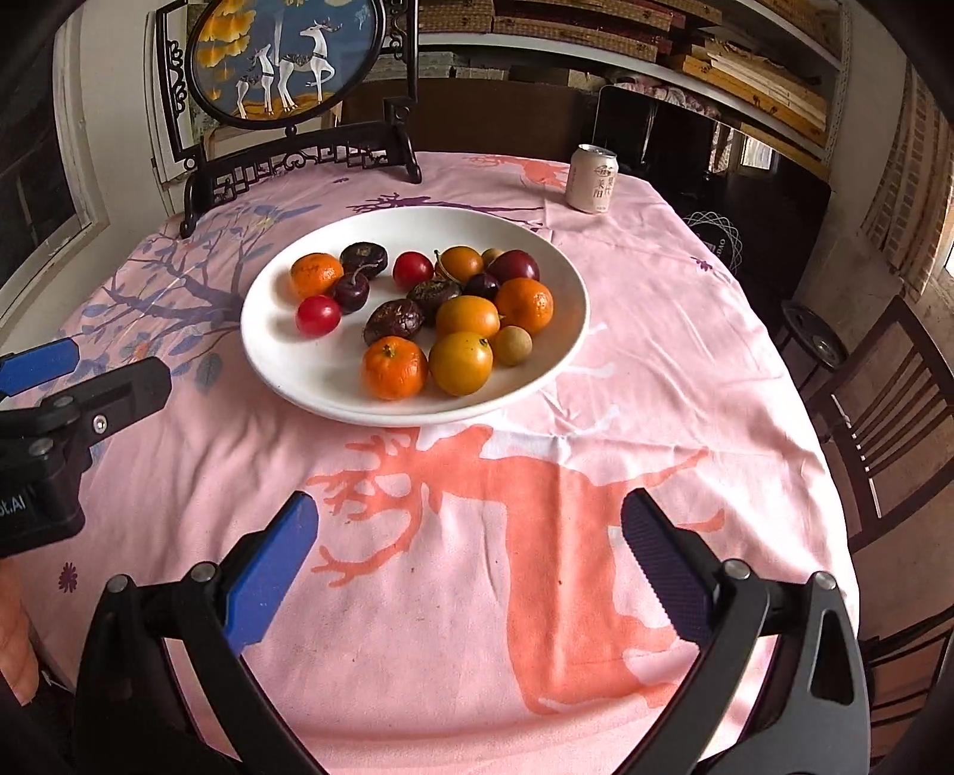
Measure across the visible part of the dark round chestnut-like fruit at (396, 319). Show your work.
Real span ≈ 3.8 cm
Edge pixels: (365, 325), (423, 315)
Span in the image = √((423 - 365)² + (325 - 315)²) = 59 px
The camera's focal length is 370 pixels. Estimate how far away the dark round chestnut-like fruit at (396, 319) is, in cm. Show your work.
Distance = focal length × real span / span in the image = 370 × 3.8 / 59 = 23.8 cm
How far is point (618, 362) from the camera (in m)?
0.251
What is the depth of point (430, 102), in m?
0.900
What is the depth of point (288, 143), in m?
0.420
